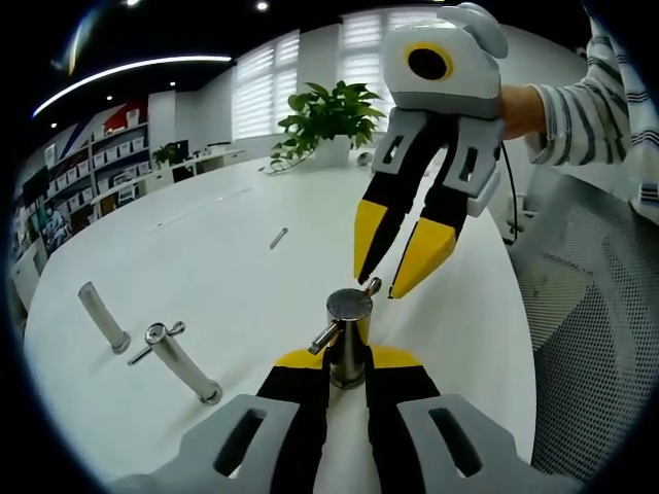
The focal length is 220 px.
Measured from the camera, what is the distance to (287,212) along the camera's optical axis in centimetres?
36.2

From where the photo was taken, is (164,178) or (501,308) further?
(164,178)

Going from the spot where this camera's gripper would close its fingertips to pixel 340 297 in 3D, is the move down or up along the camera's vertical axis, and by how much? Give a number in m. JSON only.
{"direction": "up", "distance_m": 0.037}

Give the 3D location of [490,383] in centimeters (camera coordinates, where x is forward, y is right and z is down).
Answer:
(10.5, 10.2, 9.2)

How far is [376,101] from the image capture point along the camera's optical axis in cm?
204.8

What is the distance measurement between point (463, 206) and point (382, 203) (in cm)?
4.7

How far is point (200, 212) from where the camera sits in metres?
0.375

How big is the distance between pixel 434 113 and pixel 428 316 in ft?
0.517

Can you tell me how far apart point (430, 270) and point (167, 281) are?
261mm

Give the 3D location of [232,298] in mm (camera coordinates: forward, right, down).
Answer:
(177, -102, 43)

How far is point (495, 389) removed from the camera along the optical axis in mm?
100

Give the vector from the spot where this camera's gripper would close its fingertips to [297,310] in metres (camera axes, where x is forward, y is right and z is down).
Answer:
(0.056, -0.042, -0.010)

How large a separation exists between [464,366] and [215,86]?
212.88 inches

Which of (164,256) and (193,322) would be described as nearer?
(193,322)

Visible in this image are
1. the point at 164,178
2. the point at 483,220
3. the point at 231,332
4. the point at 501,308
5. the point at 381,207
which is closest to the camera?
the point at 381,207

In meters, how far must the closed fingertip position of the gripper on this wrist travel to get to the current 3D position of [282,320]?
0.069

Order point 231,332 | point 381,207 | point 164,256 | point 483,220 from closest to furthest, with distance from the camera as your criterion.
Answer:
point 381,207 → point 231,332 → point 164,256 → point 483,220

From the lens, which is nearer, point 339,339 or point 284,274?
point 339,339

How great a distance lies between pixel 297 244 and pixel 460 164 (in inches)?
8.14

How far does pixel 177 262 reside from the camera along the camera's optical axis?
22.0 cm

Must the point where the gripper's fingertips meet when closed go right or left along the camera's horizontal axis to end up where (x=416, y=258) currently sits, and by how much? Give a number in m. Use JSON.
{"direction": "right", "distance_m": 0.034}

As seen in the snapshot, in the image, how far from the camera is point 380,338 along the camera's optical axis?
5.88 inches

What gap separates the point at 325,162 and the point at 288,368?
803mm

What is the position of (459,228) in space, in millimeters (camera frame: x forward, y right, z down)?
(105, 62, -12)

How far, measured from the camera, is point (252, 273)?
211 mm

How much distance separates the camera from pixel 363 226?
0.128 meters

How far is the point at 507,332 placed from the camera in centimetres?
14.2
